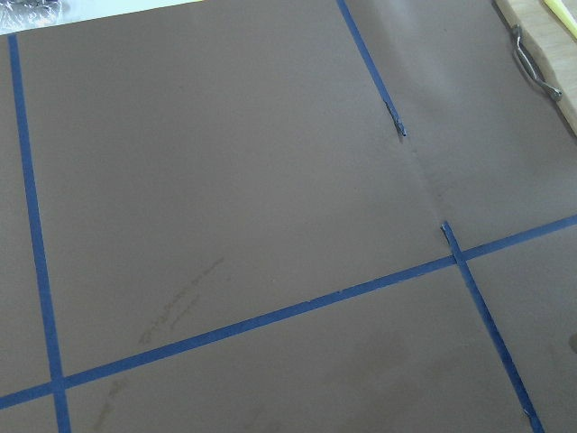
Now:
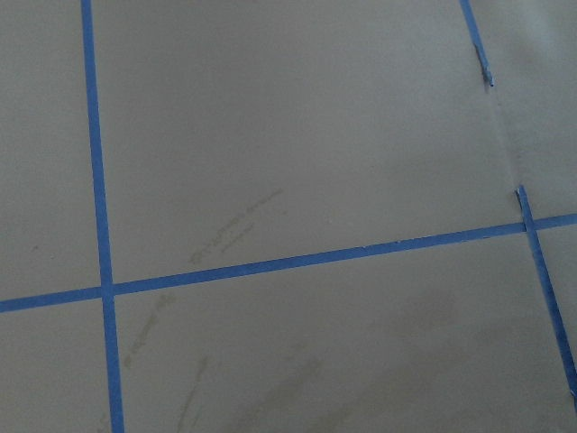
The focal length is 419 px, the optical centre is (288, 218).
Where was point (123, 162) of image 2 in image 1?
[64, 253]
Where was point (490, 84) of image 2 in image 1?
[403, 134]
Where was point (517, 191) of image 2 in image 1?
[442, 227]
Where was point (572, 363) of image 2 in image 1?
[521, 383]
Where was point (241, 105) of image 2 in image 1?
[175, 183]
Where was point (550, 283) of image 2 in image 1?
[487, 309]
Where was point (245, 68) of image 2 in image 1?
[176, 148]
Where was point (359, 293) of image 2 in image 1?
[309, 348]
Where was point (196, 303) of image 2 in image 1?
[149, 384]
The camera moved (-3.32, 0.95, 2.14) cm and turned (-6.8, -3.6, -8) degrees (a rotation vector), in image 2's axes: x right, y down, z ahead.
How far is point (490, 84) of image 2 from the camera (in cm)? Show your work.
In image 1: (403, 134)
Lens distortion: small
With the camera's turn undone = (403, 134) rotated by (6.8, 3.6, 8) degrees = (450, 98)
Shift in x = 450 - 490 = -40 px
Pixels from centre = 450 - 288 = 162 px
Depth = (focal length * move right - pixels from centre * move ahead) / shift = (419 * (-3.32) - 162 * 2.14) / (-40) = (-1391.08 - 346.68) / (-40) = -1737.76 / (-40) = 43.4 cm
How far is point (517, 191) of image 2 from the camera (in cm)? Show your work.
In image 1: (442, 227)
Lens distortion: small
With the camera's turn undone = (442, 227) rotated by (6.8, 3.6, 8) degrees = (473, 201)
Shift in x = 473 - 517 = -44 px
Pixels from centre = 473 - 288 = 185 px
Depth = (focal length * move right - pixels from centre * move ahead) / shift = (419 * (-3.32) - 185 * 2.14) / (-44) = (-1391.08 - 395.9) / (-44) = -1786.98 / (-44) = 40.6 cm
